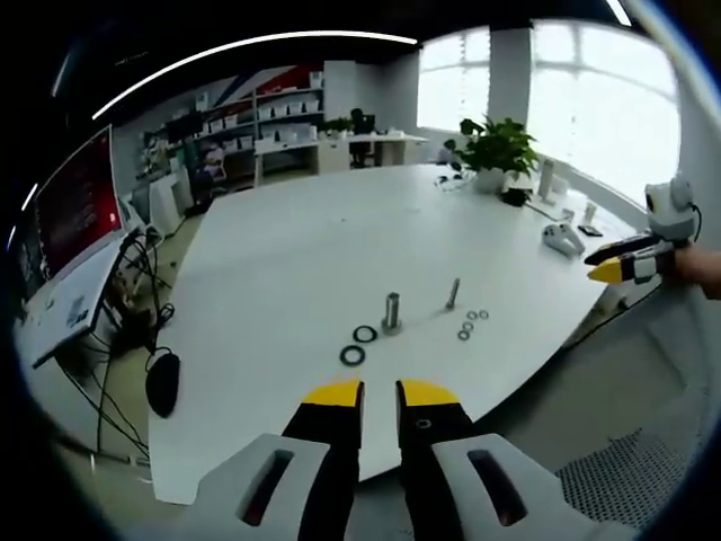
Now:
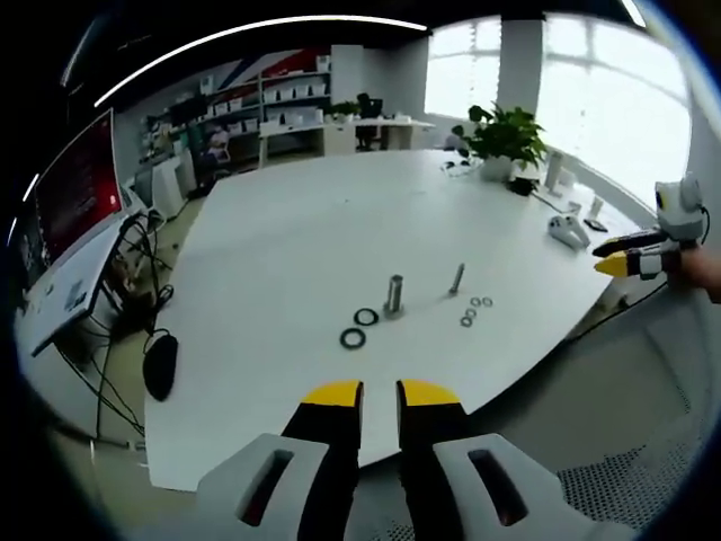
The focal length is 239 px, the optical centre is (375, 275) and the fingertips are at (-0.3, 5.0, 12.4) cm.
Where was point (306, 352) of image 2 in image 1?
[307, 369]
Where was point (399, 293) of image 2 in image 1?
[396, 310]
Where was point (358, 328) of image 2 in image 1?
[357, 345]
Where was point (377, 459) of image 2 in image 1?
[380, 471]
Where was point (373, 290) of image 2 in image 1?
[371, 307]
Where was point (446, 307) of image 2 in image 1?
[443, 321]
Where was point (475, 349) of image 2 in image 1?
[474, 362]
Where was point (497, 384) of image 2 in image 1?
[497, 395]
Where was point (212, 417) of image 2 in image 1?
[215, 433]
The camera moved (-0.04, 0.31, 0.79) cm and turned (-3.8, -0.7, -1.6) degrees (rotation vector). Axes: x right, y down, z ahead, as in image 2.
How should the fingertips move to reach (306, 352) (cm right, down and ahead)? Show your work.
Same point in image 1: (307, 369)
Lens distortion: small
Without the rotation = (307, 369) rotated by (3.8, 0.7, 1.6) degrees = (309, 349)
Shift in x = 309 - 306 = 3 px, too small to triangulate
Depth by eye ~ 30.1 cm
Right of the camera ~ -9.2 cm
Down from the camera ~ 10.4 cm
From the fingertips = (right, down, depth) - fingertips = (-9.2, 10.4, 30.1) - (-0.3, 5.0, 12.4) = (-8.9, 5.4, 17.7) cm
Between the fingers? no
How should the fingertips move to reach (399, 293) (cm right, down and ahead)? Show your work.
Same point in image 1: (396, 310)
Lens distortion: small
Without the rotation = (396, 310) rotated by (3.8, 0.7, 1.6) degrees = (398, 295)
Shift in y = 295 - 293 = 2 px, too small to triangulate
Depth by eye ~ 32.0 cm
Right of the camera = (x - centre x) * depth / focal length = (399 - 375) * 32.0 / 239 = 3.2 cm
Down from the camera = (y - centre y) * depth / focal length = (293 - 275) * 32.0 / 239 = 2.4 cm
From the fingertips = (right, down, depth) - fingertips = (3.2, 2.4, 32.0) - (-0.3, 5.0, 12.4) = (3.5, -2.6, 19.6) cm
Between the fingers? no
